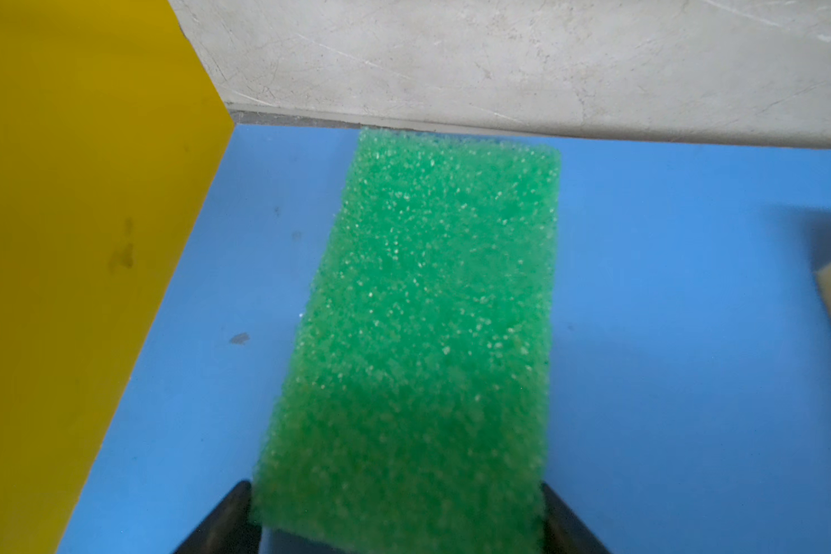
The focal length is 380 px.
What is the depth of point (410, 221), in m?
0.119
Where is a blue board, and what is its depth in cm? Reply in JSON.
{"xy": [692, 352], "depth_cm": 11.0}
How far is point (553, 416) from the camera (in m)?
0.107
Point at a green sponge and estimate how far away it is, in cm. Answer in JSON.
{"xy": [419, 352], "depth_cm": 10.1}
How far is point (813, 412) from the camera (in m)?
0.101
